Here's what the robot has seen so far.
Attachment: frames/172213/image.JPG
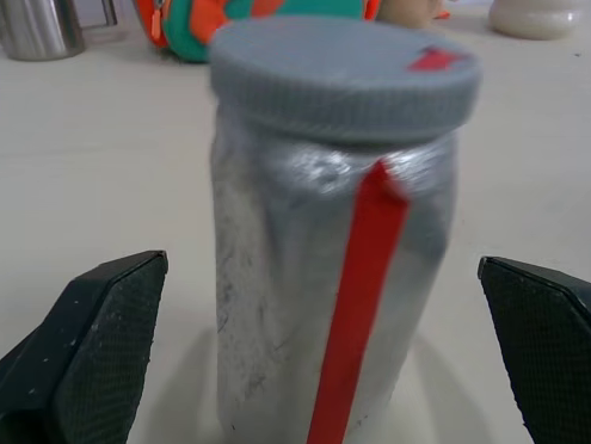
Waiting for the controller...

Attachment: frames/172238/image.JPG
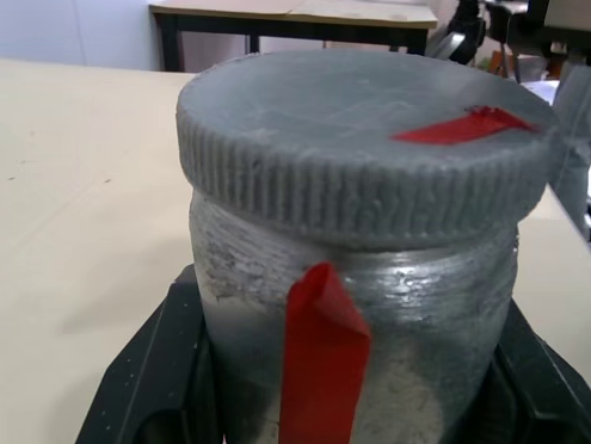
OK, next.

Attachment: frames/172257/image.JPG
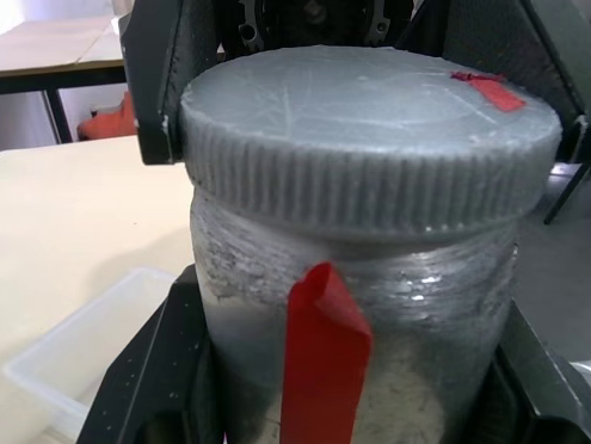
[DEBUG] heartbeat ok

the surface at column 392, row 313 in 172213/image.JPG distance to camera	0.090 m.
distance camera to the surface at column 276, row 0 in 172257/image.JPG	0.111 m.
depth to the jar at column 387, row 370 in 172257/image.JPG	0.057 m.
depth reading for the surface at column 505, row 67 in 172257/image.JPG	0.075 m.
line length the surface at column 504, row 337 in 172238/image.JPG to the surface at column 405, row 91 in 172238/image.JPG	0.038 m.
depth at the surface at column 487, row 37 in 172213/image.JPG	0.555 m.
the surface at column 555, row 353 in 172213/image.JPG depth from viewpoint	0.074 m.
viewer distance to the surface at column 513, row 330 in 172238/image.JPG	0.068 m.
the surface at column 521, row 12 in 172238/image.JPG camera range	0.104 m.
